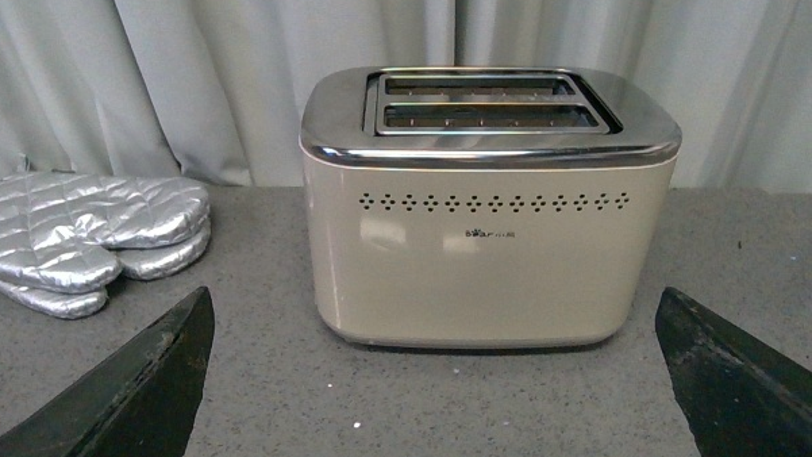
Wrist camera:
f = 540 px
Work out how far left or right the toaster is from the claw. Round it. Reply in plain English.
Around 0.06m to the right.
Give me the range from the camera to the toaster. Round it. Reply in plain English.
The depth is 0.34m.
